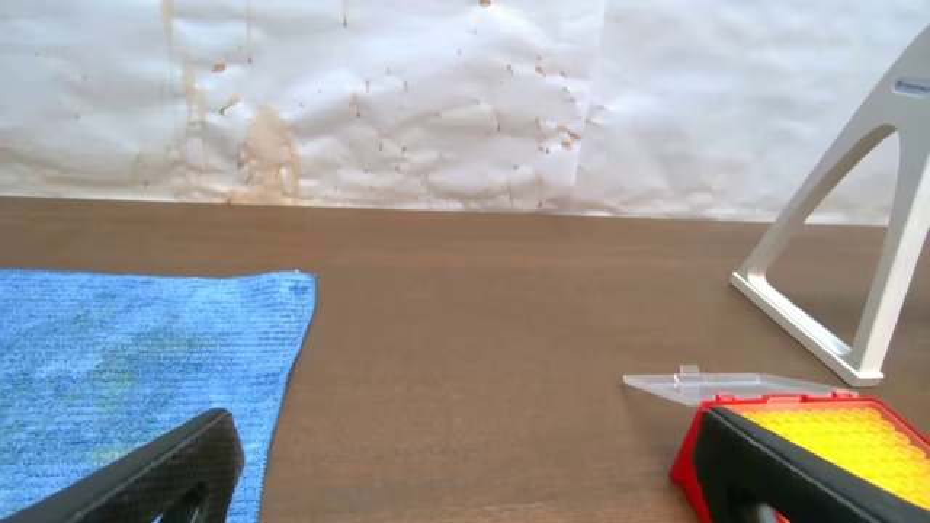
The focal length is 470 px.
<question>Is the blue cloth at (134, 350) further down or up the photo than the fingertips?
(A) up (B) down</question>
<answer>(A) up</answer>
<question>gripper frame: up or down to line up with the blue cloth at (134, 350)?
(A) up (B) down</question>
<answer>(B) down</answer>
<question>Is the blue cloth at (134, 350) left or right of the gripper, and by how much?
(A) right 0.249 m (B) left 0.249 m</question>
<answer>(B) left 0.249 m</answer>
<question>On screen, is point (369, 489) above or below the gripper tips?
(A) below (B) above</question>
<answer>(A) below</answer>
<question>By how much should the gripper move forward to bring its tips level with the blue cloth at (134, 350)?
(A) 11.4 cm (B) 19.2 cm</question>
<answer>(B) 19.2 cm</answer>
